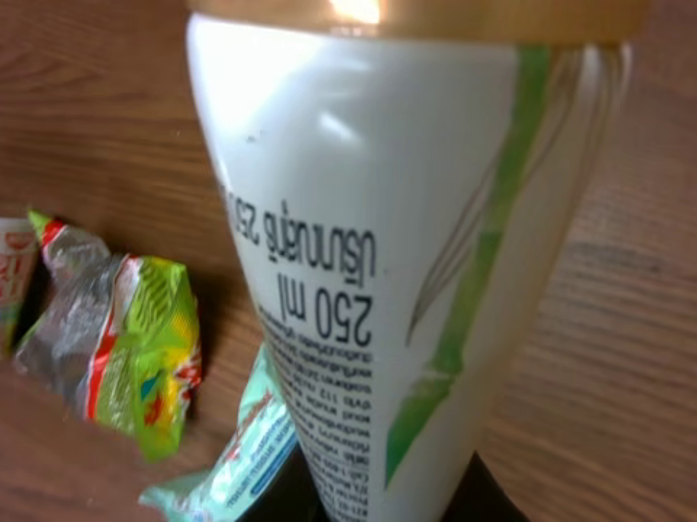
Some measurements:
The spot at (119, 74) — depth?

14.1 inches

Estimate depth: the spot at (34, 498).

13.7 inches

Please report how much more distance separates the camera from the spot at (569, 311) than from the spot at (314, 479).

7.8 inches

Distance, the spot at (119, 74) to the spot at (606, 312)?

14.6 inches

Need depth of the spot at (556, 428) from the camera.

10.2 inches

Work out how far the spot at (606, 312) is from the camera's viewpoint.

10.2 inches

